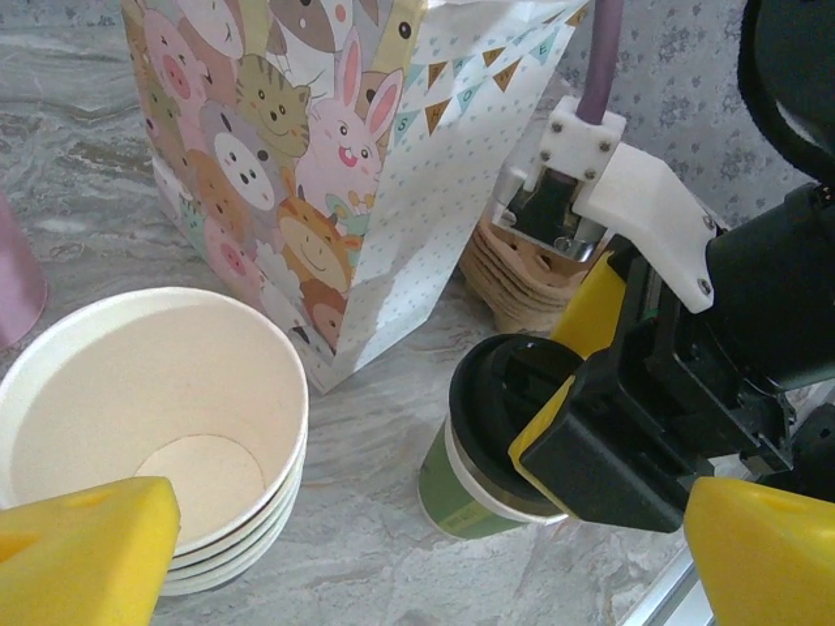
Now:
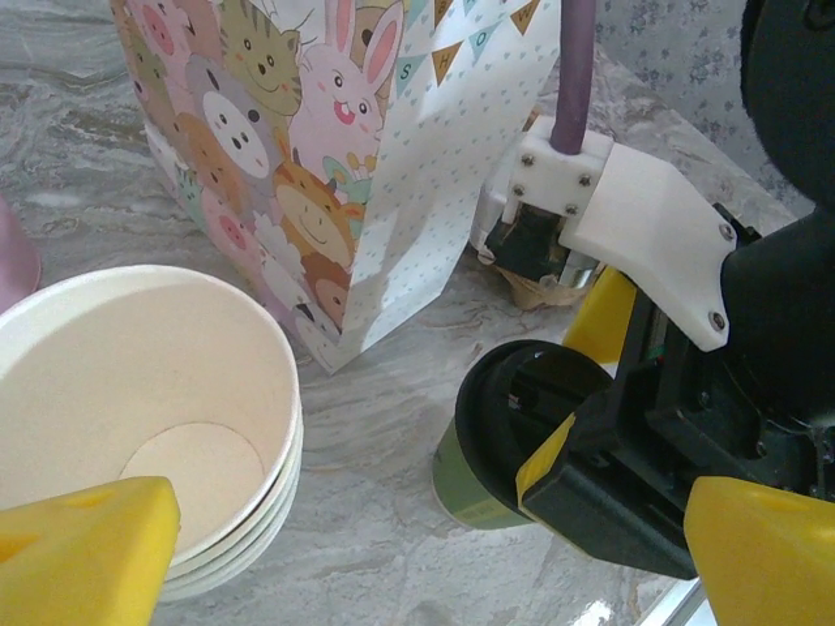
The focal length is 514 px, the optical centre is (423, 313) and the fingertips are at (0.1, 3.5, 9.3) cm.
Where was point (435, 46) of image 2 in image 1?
[428, 102]
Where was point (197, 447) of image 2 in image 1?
[202, 458]
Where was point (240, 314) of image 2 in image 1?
[253, 332]
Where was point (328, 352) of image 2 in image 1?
[321, 373]
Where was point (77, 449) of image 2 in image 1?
[95, 456]
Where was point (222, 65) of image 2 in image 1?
[236, 111]
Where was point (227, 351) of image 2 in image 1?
[238, 366]
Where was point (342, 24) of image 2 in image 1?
[349, 83]
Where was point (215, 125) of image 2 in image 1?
[225, 162]
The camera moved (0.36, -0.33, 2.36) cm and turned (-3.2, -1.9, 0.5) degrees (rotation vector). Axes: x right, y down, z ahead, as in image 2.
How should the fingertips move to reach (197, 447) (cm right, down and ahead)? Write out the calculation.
Match in image 1: (202, 458)
Lens distortion: small
Corrected for the turn = (202, 458) rotated by (3.2, 1.9, -0.5) degrees = (226, 428)
Disparity in x = 226 − 197 = 29 px
Pixels from centre = 226 − 423 = -197 px
Depth = (focal length × move right − pixels from centre × move ahead) ÷ disparity = (514 × 0.36 − (-197) × 2.36) ÷ 29 = (185.04 − (-464.92)) ÷ 29 = 649.96 ÷ 29 = 22.4 cm
Right of the camera ≈ -10.0 cm
Down from the camera ≈ 5.9 cm
Offset = (right, down, depth) − fingertips = (-10.0, 5.9, 22.4) − (0.1, 3.5, 9.3) = (-10.1, 2.4, 13.1) cm
Would closing now pinch that exact spot? no
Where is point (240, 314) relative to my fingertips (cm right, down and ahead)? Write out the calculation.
Match in image 1: (253, 332)
Lens distortion: small
Corrected for the turn = (253, 332) rotated by (3.2, 1.9, -0.5) degrees = (272, 305)
Disparity in x = 272 − 240 = 32 px
Pixels from centre = 272 − 423 = -151 px
Depth = (focal length × move right − pixels from centre × move ahead) ÷ disparity = (514 × 0.36 − (-151) × 2.36) ÷ 32 = (185.04 − (-356.36)) ÷ 32 = 541.4 ÷ 32 = 16.9 cm
Right of the camera = (x − centre x) × depth ÷ focal length = (240 − 423) × 16.9 ÷ 514 = -6.0 cm
Down from the camera = (y − centre y) × depth ÷ focal length = (314 − 313) × 16.9 ÷ 514 = 0.0 cm
Offset = (right, down, depth) − fingertips = (-6.0, 0.0, 16.9) − (0.1, 3.5, 9.3) = (-6.1, -3.5, 7.6) cm
Would closing now pinch that exact spot? no
